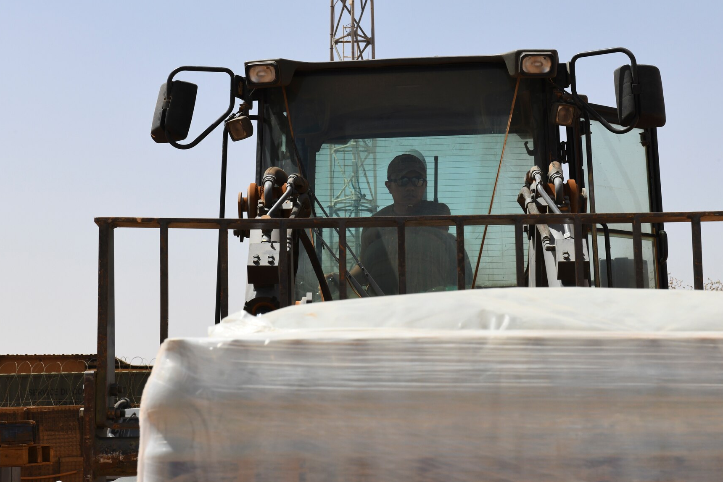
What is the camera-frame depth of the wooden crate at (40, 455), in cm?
829.7
